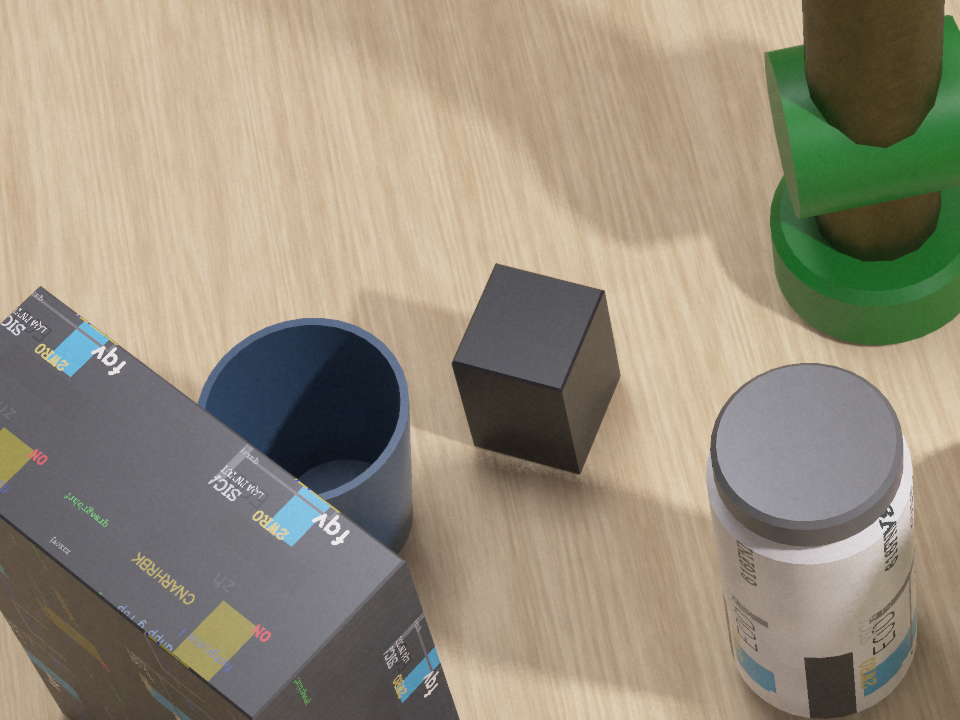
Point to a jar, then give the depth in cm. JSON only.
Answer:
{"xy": [815, 539], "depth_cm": 93.0}

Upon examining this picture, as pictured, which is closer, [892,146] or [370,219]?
[892,146]

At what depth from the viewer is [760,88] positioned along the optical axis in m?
1.186

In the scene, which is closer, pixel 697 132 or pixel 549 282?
pixel 549 282

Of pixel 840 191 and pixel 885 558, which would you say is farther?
pixel 840 191

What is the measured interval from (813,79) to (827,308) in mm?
117

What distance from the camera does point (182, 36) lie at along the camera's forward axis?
48.77 inches

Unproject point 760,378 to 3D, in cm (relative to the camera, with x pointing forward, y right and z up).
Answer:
(95.2, 8.9, -0.6)

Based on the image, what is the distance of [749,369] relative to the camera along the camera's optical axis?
3.673 ft

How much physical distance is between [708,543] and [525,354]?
97 mm

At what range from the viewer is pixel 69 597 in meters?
0.903

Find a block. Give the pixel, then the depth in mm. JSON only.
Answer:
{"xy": [537, 368], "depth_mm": 1060}

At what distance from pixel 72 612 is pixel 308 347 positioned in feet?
0.601

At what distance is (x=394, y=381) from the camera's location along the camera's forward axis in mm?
1050

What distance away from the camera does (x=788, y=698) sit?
3.375 feet

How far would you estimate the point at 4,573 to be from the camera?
954 mm

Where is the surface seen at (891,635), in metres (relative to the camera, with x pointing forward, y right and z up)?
(1.003, 0.137, -0.092)

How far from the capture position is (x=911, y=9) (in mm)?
956

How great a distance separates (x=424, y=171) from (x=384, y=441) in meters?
0.139
